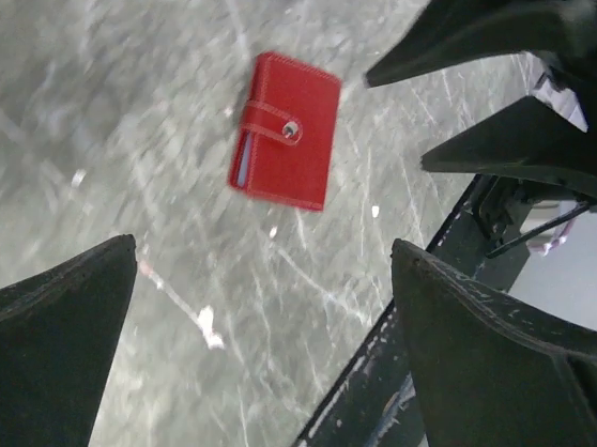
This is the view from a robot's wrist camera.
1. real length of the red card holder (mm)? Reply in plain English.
From one end to the other, the red card holder is roughly 104 mm.
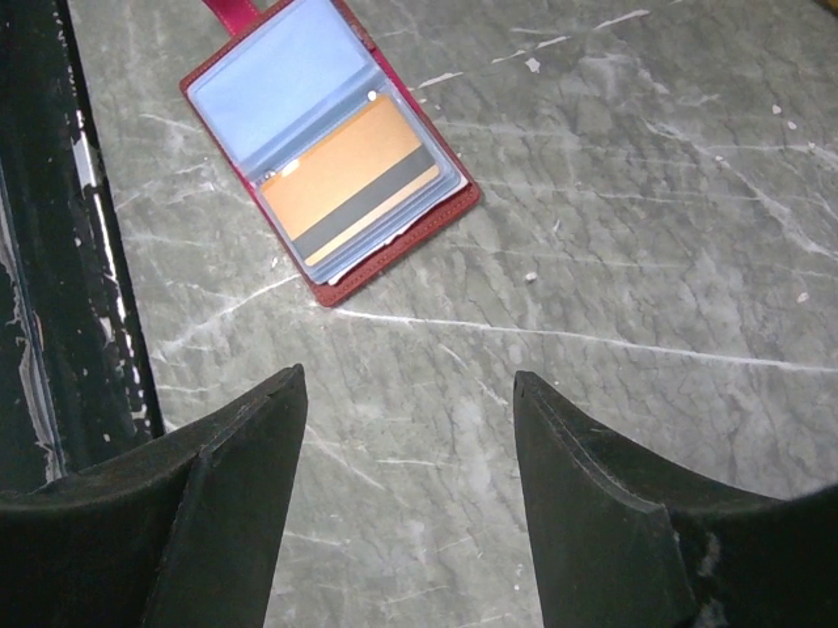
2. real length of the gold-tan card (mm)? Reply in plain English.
From one end to the other, the gold-tan card is roughly 85 mm.
